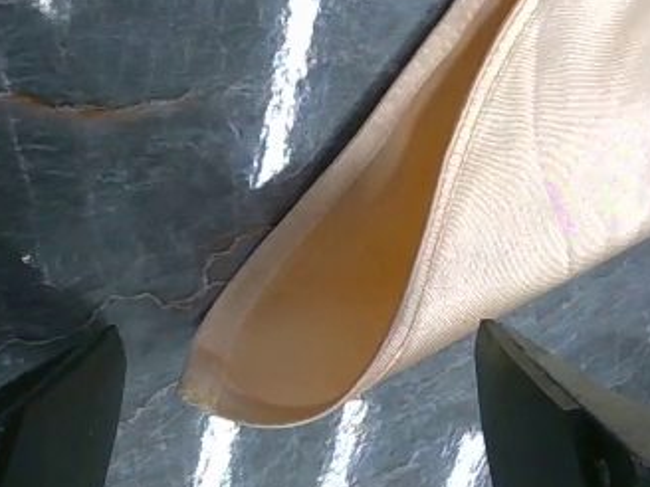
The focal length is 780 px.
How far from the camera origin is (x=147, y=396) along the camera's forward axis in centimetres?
16.3

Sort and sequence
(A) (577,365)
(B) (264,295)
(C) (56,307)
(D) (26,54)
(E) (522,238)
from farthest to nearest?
(A) (577,365)
(E) (522,238)
(B) (264,295)
(C) (56,307)
(D) (26,54)

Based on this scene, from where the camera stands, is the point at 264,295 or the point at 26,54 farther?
the point at 264,295

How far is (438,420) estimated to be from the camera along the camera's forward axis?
23.7 cm

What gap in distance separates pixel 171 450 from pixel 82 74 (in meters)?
0.089

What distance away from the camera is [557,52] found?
0.645 ft

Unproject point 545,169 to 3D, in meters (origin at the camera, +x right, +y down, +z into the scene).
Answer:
(0.058, -0.019, 0.205)

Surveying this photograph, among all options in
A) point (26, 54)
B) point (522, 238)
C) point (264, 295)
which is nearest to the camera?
point (26, 54)

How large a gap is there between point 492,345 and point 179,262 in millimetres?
62

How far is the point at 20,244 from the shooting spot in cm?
13.2

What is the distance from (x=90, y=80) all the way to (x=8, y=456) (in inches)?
2.50

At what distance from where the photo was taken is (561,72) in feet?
0.658

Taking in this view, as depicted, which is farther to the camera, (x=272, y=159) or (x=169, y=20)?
(x=272, y=159)

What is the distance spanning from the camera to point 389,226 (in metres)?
0.167

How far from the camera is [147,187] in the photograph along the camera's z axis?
0.142m

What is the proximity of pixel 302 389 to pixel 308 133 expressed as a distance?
0.171ft

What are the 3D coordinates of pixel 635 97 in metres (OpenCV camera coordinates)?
(0.089, -0.042, 0.226)

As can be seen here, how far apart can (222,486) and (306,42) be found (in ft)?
0.356

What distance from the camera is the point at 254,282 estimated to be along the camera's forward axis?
165 millimetres

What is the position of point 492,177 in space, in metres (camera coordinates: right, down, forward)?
(0.039, -0.016, 0.184)

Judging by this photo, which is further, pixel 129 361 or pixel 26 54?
pixel 129 361

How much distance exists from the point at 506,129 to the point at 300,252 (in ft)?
0.198

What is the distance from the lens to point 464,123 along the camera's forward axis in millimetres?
170
